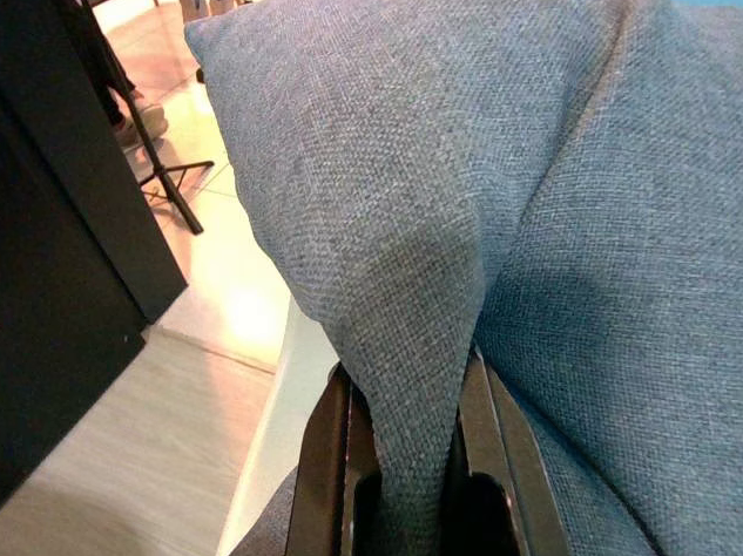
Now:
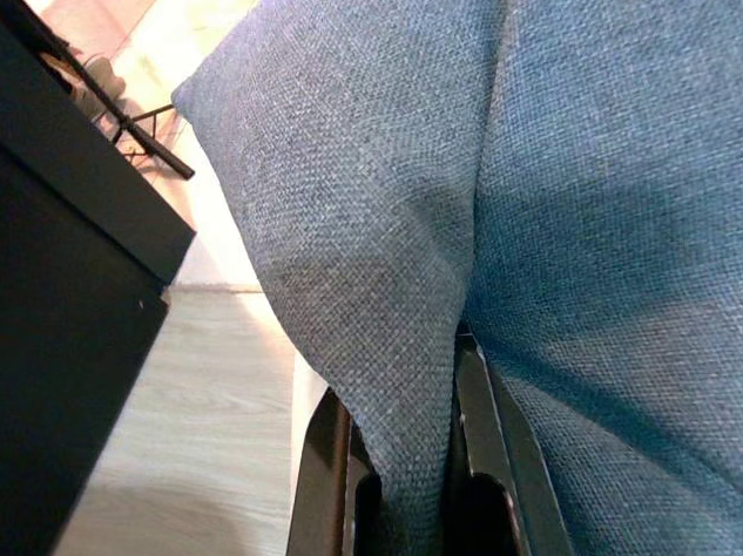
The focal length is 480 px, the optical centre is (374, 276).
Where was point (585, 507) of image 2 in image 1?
out of view
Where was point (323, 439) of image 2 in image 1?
on the gripper
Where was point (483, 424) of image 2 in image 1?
on the gripper
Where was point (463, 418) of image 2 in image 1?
on the gripper
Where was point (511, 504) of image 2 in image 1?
on the gripper
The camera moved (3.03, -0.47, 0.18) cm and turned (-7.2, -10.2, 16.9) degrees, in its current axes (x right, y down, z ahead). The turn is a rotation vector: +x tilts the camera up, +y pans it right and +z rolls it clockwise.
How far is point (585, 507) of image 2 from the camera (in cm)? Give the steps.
In image 1: out of view, so can't triangulate
Estimated depth ≈ 8.1 cm
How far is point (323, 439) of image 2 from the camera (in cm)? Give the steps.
In image 1: it moves with the camera, so can't triangulate
Estimated depth ≈ 6.5 cm
